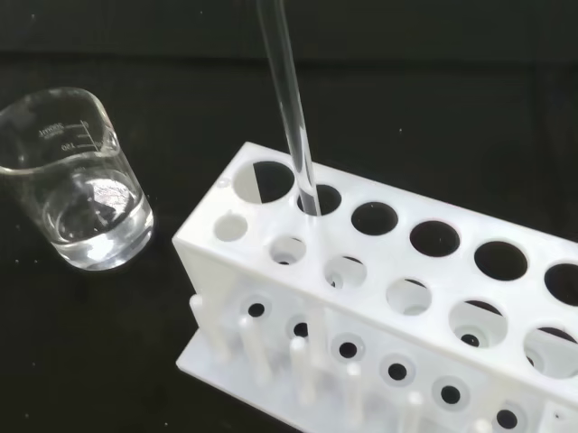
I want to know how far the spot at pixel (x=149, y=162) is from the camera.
approximately 16.3 inches
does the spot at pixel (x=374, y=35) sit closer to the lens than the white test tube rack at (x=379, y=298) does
no
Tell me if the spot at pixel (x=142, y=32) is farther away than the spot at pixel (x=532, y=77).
yes
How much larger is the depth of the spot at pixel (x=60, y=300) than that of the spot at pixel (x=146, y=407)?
approximately 1.8 inches
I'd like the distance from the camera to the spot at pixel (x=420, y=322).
approximately 8.6 inches
